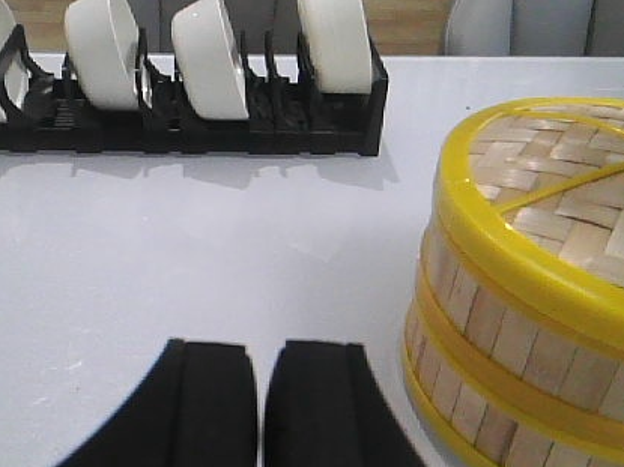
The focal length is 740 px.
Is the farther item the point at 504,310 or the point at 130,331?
the point at 130,331

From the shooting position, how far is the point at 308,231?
0.594 metres

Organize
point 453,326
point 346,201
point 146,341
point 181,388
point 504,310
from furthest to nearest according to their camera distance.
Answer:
point 346,201 > point 146,341 > point 453,326 > point 504,310 > point 181,388

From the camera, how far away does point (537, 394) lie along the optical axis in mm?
367

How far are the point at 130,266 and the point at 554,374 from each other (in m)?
0.310

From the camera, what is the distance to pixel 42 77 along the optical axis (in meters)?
0.710

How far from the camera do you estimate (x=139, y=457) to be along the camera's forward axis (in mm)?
82

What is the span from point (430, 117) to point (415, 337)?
0.373 metres

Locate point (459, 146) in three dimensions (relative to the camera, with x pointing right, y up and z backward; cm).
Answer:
(8.3, 5.0, -42.6)

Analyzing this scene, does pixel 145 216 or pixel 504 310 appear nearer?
pixel 504 310

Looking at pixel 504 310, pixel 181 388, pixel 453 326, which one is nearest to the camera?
pixel 181 388

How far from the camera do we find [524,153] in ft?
1.354

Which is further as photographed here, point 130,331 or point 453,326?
point 130,331

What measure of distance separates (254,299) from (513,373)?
0.205 m

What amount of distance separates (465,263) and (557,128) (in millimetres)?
112

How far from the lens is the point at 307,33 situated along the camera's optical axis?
2.159ft

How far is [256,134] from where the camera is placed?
0.671m

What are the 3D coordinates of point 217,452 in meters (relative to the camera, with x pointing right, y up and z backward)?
(-0.011, -0.026, -0.086)

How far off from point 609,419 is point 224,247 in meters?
0.306

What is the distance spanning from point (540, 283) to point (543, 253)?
17mm

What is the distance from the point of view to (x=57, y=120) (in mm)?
666

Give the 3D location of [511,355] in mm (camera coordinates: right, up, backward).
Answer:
(97, -59, -369)

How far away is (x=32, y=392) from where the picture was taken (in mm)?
432
